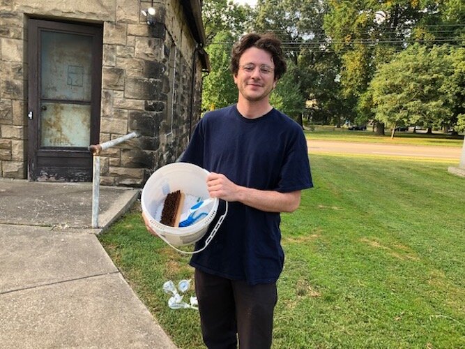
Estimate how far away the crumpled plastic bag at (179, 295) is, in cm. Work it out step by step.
Endpoints: (163, 283), (198, 309)
Real size ≈ 32.1 cm
Size in pixels = √((198 − 163)² + (309 − 283)²) = 44 px
Focal length ≈ 370 px
Depth = focal length × real size ÷ size in pixels = 370 × 32.1 ÷ 44 = 269.9 cm
